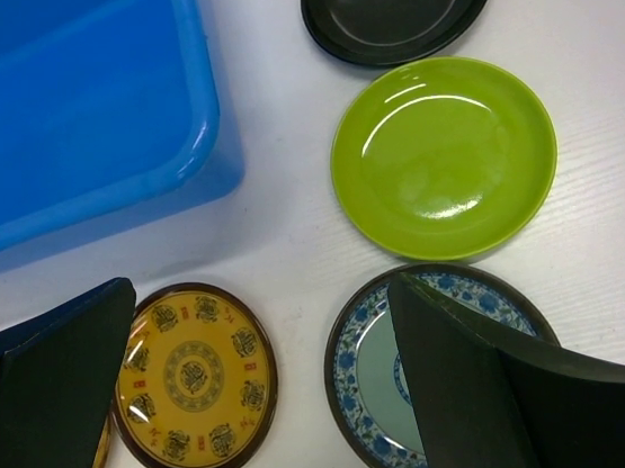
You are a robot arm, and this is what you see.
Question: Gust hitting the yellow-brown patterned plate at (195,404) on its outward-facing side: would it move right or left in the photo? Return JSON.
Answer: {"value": "right"}

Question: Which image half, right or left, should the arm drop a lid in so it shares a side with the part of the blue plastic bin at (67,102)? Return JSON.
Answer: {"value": "left"}

